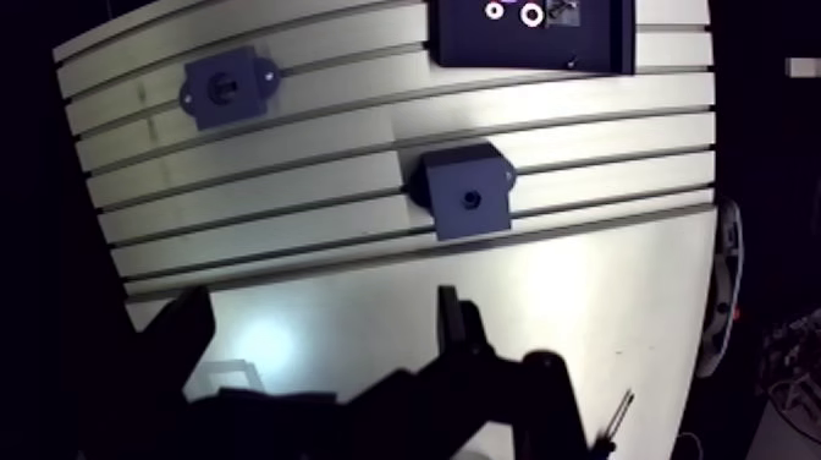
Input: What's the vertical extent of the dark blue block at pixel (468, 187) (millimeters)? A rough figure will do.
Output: 68 millimeters
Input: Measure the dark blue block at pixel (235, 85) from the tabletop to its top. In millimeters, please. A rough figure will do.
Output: 28 millimeters
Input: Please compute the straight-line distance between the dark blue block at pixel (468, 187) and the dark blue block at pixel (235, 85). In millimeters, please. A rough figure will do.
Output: 267 millimeters
